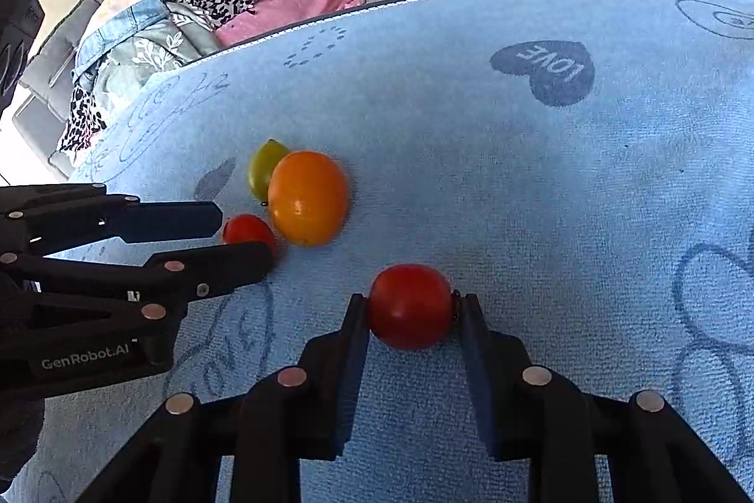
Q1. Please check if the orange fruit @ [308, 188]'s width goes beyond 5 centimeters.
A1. No.

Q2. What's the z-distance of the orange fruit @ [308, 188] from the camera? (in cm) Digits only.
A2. 14.8

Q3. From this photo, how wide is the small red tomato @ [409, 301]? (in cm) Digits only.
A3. 2.6

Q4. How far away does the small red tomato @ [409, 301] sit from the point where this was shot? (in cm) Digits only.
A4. 11.1

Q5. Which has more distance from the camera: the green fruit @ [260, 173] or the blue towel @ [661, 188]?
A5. green fruit

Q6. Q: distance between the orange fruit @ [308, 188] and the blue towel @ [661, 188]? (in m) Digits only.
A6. 0.145

